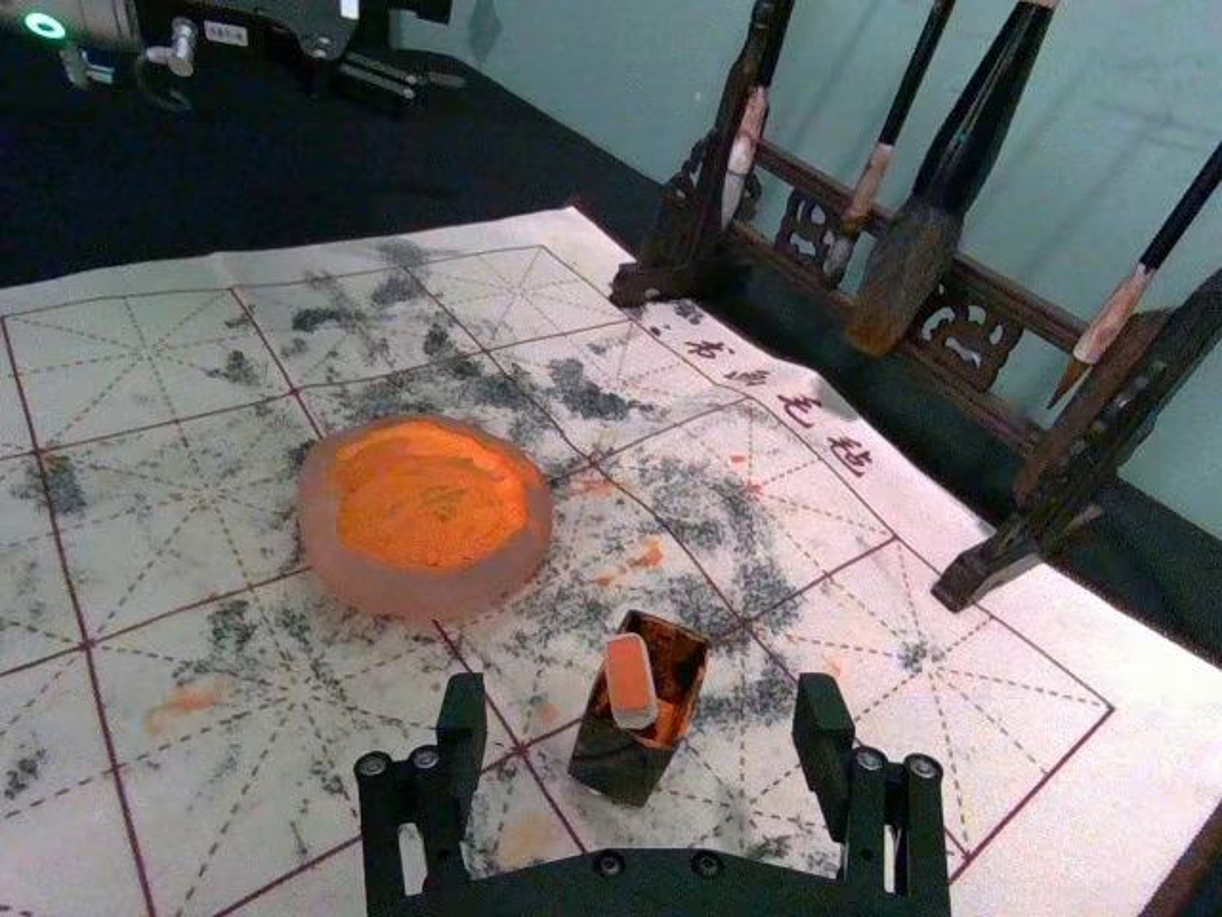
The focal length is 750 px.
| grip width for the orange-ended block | 1 cm |
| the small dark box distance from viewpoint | 21 cm |
